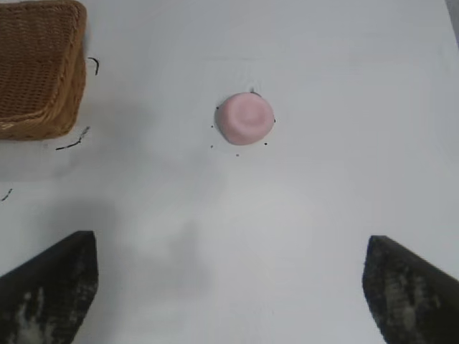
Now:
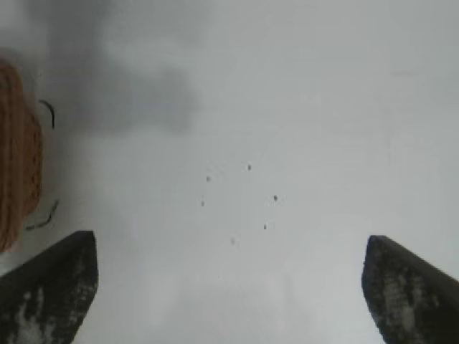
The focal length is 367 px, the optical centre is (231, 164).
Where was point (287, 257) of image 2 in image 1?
[285, 164]
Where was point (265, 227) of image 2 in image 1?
[265, 141]
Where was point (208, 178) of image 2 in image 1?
[217, 107]
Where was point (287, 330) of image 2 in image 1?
[289, 227]
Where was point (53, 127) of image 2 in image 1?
[94, 75]
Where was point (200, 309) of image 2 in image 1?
[205, 210]
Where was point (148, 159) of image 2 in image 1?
[168, 95]
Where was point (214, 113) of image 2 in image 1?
[224, 64]
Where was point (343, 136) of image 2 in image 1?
[328, 76]
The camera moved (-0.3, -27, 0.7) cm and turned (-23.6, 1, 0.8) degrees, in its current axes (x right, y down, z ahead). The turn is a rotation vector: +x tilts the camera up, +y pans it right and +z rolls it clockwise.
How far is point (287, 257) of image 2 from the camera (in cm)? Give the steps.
In image 1: (285, 164)
Lens distortion: small
Without the rotation = (285, 164) rotated by (23.6, -1, -0.8) degrees = (282, 3)
Shift in y = 3 - 257 = -254 px
Pixels from centre = 3 - 164 = -161 px
Depth = (focal length × move down - pixels from centre × move ahead) / shift = (367 × (-27) - (-161) × 0.7) / (-254) = (-9909 - (-112.7)) / (-254) = -9796.3 / (-254) = 38.6 cm
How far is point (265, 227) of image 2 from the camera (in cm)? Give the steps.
In image 1: (265, 141)
Lens distortion: small
Without the rotation = (265, 141) rotated by (23.6, -1, -0.8) degrees = (261, -25)
Shift in y = -25 - 227 = -252 px
Pixels from centre = -25 - 164 = -189 px
Depth = (focal length × move down - pixels from centre × move ahead) / shift = (367 × (-27) - (-189) × 0.7) / (-252) = (-9909 - (-132.3)) / (-252) = -9776.7 / (-252) = 38.8 cm
